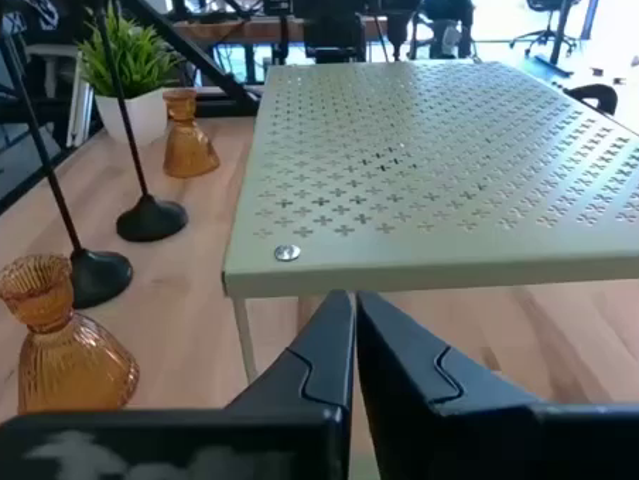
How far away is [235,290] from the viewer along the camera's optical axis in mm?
165

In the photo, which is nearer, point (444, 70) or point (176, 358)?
point (176, 358)

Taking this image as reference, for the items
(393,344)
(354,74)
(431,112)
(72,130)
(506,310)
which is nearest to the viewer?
(393,344)

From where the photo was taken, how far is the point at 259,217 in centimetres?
19.3

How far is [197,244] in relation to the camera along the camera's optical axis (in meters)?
0.429

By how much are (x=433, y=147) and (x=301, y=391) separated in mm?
211

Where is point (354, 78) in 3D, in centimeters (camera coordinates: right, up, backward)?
(2.8, 13.2, -37.6)

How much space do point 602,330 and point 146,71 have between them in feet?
1.897

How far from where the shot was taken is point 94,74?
22.99 inches

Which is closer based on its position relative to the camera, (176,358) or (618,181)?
(618,181)

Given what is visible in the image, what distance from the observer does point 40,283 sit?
240 millimetres

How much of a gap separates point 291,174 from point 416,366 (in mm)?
168

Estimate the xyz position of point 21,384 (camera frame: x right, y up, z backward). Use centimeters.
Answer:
(-17.0, -8.2, -26.1)

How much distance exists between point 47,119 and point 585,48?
5.237m

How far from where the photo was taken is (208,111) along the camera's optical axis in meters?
0.739

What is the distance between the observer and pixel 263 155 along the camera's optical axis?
0.815ft

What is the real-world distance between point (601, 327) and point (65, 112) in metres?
0.794

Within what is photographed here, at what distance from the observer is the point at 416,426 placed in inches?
2.60

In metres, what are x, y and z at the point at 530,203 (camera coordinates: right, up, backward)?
(0.091, 0.016, -0.197)

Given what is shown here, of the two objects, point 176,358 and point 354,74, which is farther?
point 354,74

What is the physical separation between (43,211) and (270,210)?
1.304 ft

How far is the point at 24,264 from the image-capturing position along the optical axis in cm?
25.1

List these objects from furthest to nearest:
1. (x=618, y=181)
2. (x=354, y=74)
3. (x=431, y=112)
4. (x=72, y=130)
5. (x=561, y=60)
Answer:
(x=561, y=60)
(x=72, y=130)
(x=354, y=74)
(x=431, y=112)
(x=618, y=181)
